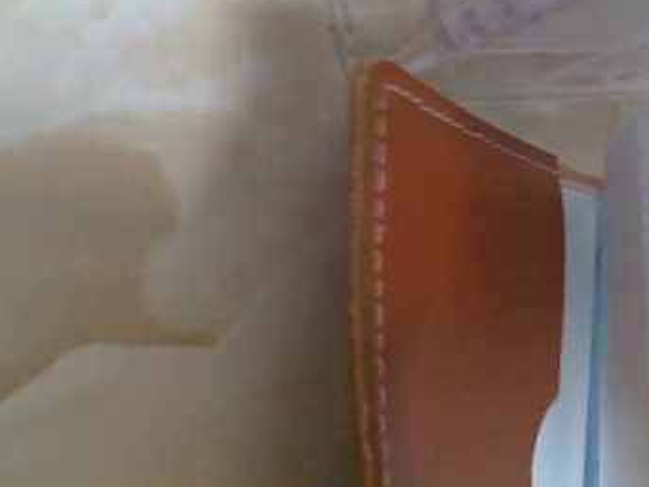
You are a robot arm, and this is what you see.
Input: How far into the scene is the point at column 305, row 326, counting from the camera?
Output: About 0.103 meters.
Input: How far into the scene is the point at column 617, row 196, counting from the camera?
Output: About 0.137 meters.
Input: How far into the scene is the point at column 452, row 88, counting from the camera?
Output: About 0.120 meters.
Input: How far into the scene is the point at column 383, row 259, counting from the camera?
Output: About 0.087 meters.
